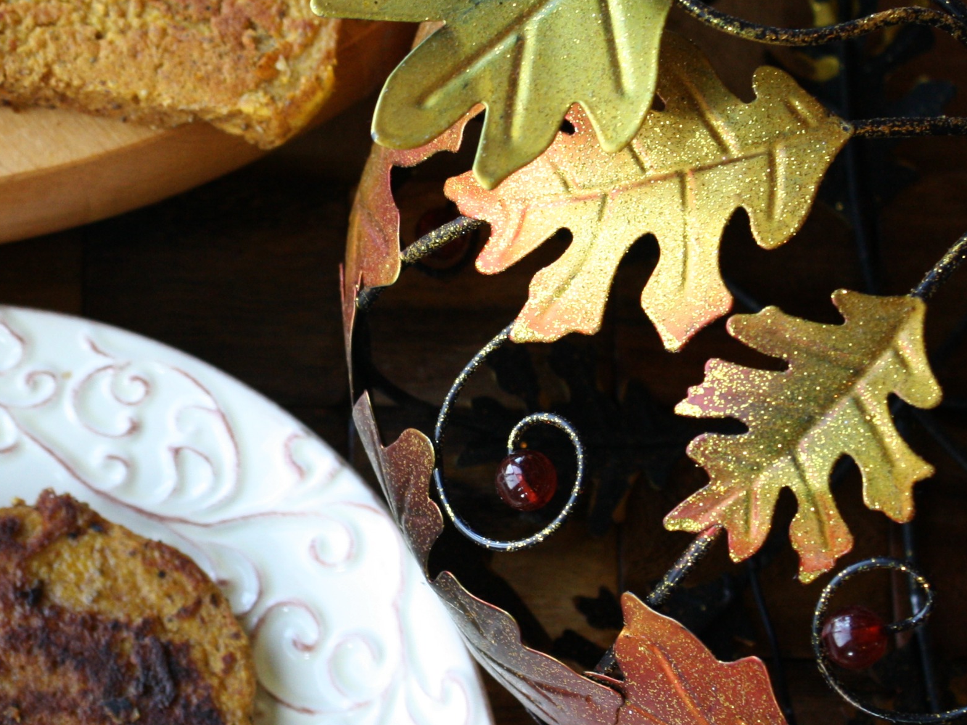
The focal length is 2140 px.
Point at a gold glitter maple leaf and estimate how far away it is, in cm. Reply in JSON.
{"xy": [657, 198], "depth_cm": 33.5}
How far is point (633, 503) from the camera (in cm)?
49.4
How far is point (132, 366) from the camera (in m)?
0.48
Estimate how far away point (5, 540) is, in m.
0.46
